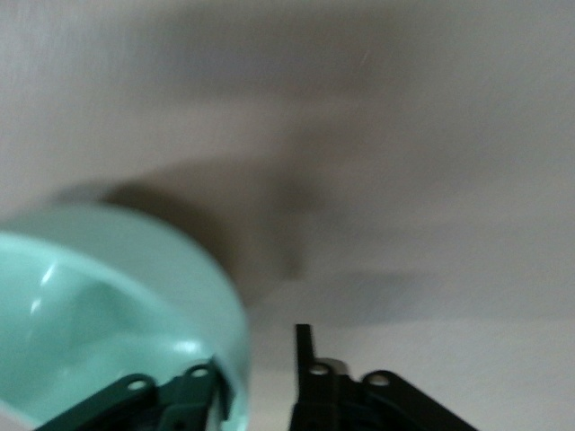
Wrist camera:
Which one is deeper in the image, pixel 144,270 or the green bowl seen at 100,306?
The green bowl seen at 100,306.
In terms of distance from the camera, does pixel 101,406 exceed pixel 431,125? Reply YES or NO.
NO.
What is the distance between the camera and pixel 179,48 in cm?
~12.1 cm.
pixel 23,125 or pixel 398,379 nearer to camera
Pixel 398,379.
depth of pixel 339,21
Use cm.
~10.9 cm.
